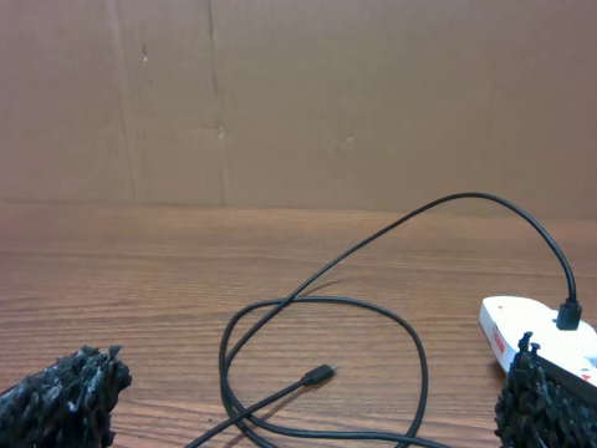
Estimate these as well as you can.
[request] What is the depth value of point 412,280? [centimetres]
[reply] 45
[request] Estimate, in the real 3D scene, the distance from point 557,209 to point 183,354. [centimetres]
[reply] 57
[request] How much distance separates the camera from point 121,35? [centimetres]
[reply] 56
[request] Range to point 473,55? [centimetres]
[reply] 52
